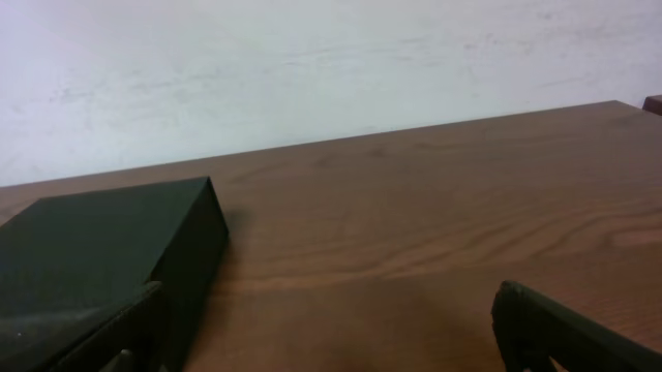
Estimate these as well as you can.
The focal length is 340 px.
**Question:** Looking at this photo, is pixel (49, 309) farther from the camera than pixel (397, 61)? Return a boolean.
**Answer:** False

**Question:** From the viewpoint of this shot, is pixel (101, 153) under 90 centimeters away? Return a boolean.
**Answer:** True

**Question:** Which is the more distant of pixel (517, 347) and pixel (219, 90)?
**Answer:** pixel (219, 90)

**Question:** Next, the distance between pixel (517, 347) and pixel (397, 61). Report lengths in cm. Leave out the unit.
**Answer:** 55.3

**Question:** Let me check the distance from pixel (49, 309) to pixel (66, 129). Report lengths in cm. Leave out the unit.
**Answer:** 50.5

